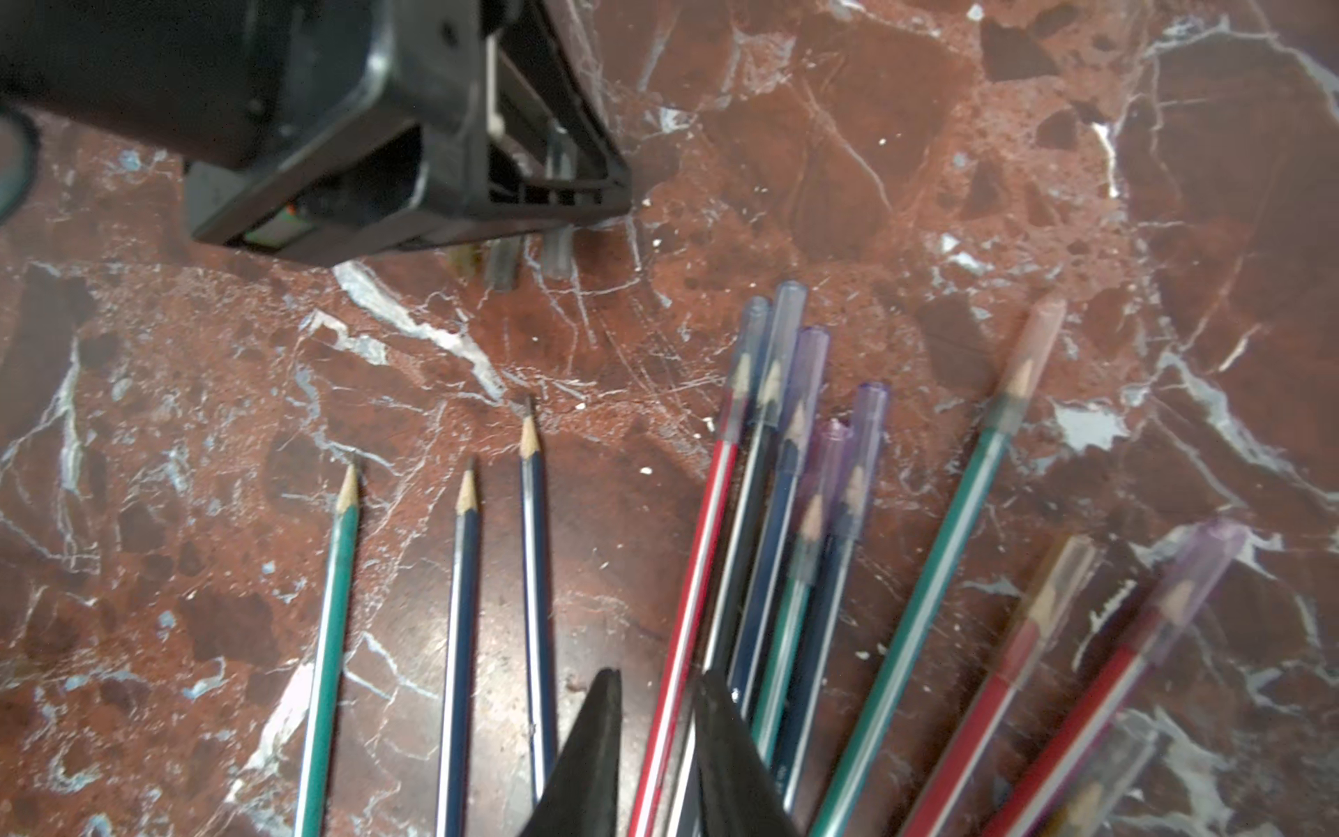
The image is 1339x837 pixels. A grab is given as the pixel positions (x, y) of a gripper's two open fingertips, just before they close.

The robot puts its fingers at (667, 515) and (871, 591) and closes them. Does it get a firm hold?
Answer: Yes

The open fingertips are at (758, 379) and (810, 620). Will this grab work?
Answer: No

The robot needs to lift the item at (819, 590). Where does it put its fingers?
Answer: [[674, 461], [897, 530]]

